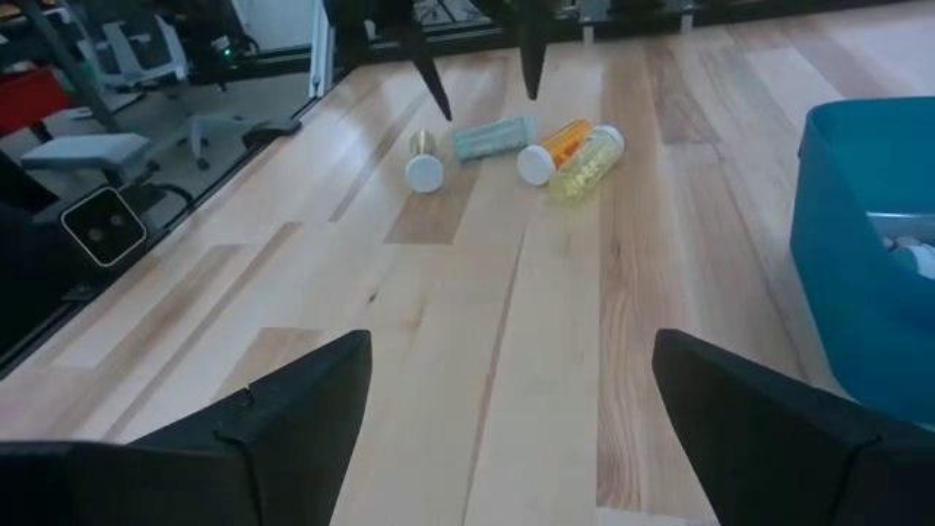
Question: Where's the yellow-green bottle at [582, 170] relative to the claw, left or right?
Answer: right

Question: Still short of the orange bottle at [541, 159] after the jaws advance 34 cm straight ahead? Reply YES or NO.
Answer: NO

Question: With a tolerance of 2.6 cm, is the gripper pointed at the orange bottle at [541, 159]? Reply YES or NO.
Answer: NO

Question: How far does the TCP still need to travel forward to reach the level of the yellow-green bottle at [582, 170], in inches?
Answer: 8.3 in

